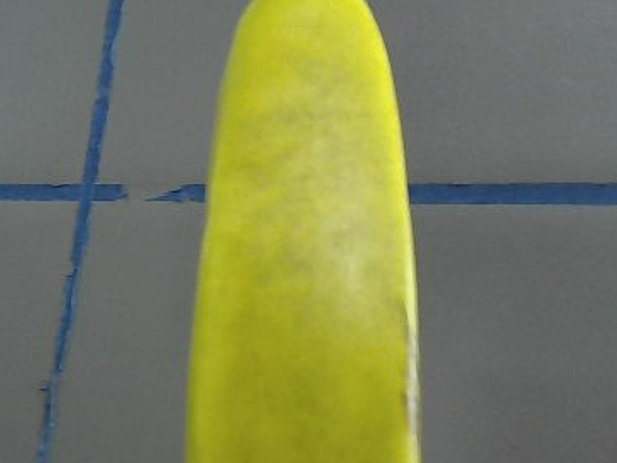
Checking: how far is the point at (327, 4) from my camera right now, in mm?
158 millimetres.
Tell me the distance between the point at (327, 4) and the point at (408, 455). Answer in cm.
8.8 centimetres.
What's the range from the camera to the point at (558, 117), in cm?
37.4 centimetres.
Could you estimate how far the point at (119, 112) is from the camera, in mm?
443 millimetres.
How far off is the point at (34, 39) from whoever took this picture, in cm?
47.7 centimetres.
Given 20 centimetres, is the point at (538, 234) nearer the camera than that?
No.
